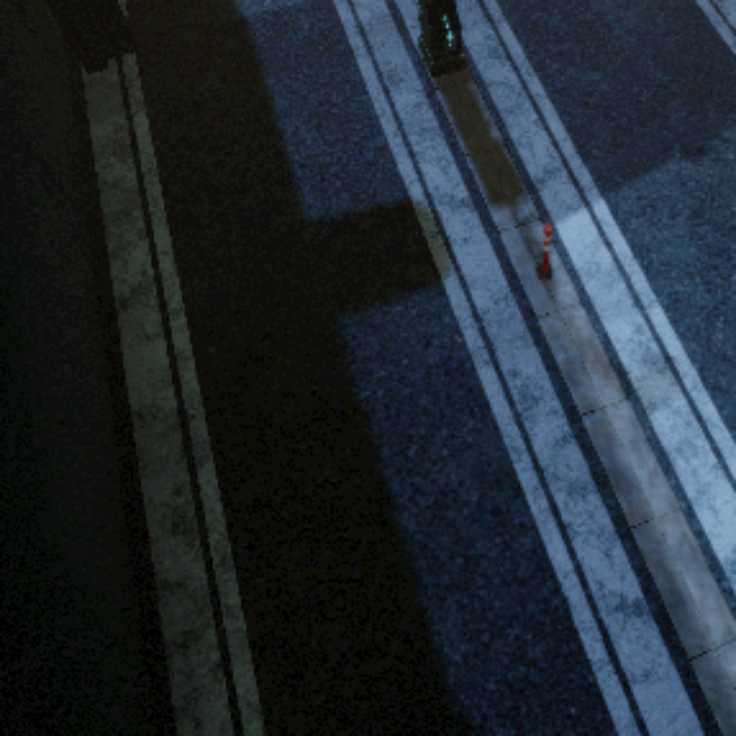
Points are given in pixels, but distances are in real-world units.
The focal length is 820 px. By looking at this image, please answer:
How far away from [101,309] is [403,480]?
402 centimetres

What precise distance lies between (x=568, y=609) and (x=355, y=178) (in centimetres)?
563

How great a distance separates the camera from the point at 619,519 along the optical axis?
8062 mm

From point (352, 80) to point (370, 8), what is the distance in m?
1.43

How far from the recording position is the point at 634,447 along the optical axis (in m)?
8.28

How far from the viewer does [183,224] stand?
1033 centimetres

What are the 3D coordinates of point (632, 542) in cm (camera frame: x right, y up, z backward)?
(259, -169, -795)

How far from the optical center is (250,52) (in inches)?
452

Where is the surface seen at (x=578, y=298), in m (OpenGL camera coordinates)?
(2.40, 0.80, -9.09)

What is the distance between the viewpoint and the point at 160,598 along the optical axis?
8.49 m

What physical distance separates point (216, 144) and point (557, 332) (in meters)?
5.06

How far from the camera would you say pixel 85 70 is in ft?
38.1

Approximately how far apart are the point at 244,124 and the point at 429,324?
12.8ft

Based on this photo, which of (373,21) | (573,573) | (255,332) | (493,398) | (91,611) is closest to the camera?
(91,611)

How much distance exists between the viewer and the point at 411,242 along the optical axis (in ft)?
32.0

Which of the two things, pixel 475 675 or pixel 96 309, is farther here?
pixel 96 309

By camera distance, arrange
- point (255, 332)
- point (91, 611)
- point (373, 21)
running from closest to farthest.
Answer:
point (91, 611) → point (255, 332) → point (373, 21)

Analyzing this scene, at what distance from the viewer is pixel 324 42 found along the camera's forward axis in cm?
1139

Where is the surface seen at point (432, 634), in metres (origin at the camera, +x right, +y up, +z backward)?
(0.65, -2.39, -7.92)

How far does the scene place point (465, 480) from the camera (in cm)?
846

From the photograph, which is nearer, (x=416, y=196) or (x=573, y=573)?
(x=573, y=573)

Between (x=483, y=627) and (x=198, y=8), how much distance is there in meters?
9.28

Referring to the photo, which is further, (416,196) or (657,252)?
(416,196)
